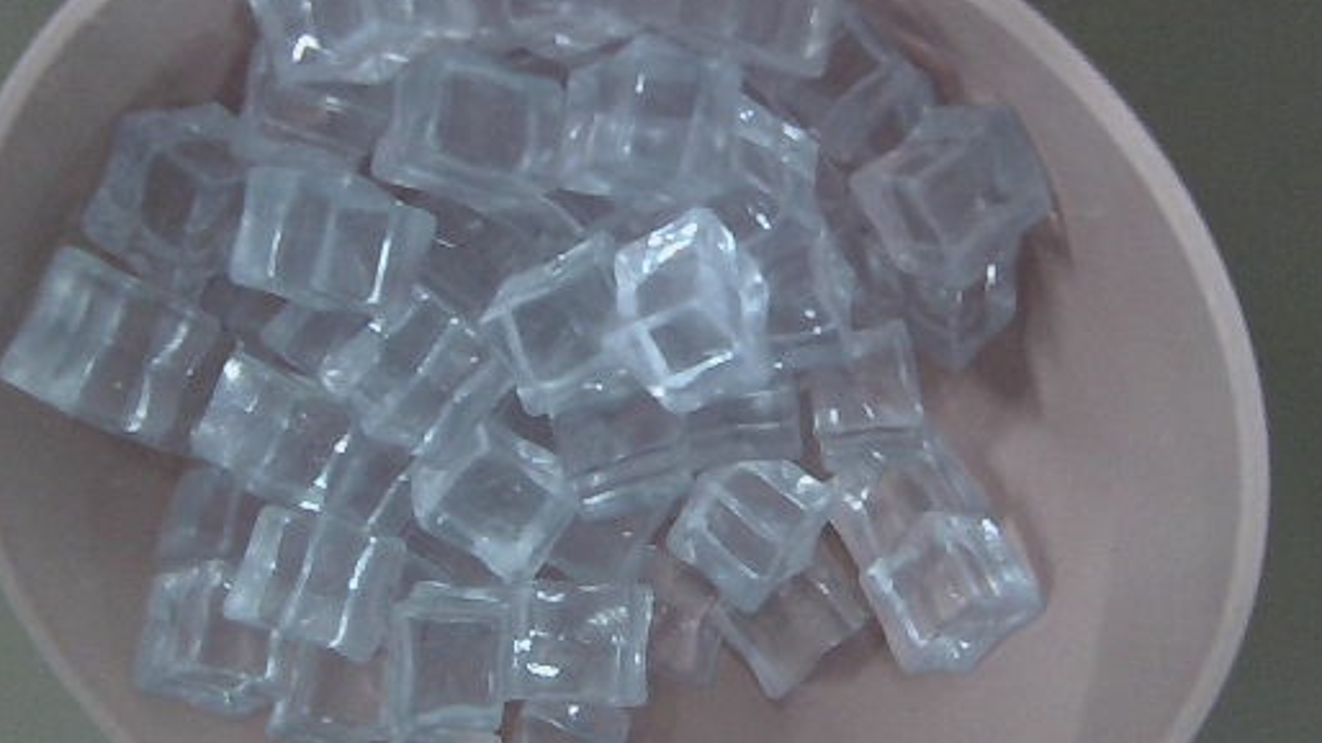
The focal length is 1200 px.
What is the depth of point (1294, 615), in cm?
27.8
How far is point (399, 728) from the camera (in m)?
0.226
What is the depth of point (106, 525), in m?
0.226
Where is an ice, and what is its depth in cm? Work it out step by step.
Position in the image: (106, 348)
Opposite edges: (83, 421), (150, 285)
Size in the image = √((150 - 83)² + (421 - 285)²) = 152 px
Physical size ≈ 2.5 cm
Depth = focal length × physical size / size in the image = 1200 × 2.5 / 152 = 19.7 cm
